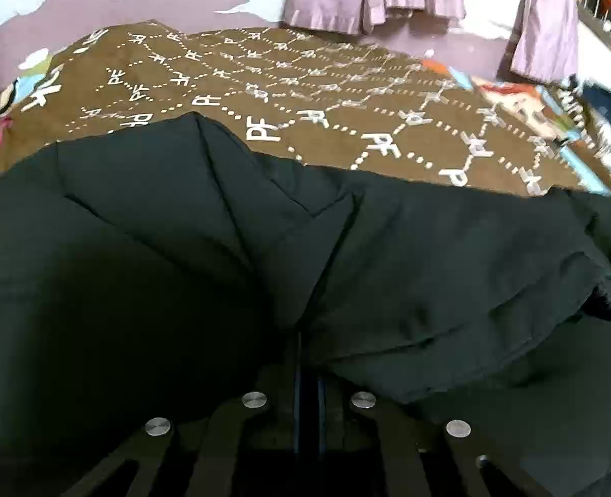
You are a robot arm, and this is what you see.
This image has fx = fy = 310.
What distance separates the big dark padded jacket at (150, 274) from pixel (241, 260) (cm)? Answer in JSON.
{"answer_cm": 4}
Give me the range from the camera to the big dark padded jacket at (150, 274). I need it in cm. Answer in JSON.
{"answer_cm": 11}
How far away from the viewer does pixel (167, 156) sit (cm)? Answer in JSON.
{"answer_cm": 13}
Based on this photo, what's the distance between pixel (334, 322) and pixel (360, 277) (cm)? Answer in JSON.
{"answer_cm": 2}
